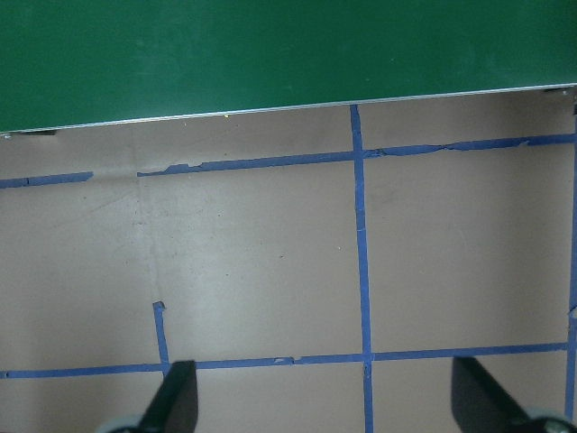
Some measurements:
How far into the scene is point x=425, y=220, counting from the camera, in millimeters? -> 473 millimeters
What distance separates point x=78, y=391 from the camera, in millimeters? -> 527 millimeters
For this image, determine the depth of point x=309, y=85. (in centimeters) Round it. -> 38 centimeters
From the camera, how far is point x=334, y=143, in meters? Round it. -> 0.46 meters
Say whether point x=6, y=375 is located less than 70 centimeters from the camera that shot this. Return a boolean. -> true
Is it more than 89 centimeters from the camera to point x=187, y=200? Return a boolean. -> false
